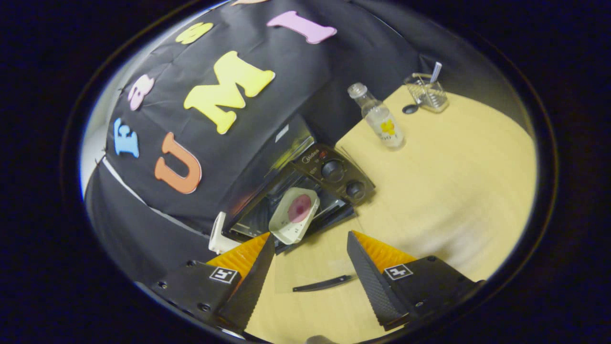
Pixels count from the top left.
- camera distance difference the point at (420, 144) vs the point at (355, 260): 167mm
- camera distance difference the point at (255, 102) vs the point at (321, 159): 280mm
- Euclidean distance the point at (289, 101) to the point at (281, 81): 99mm
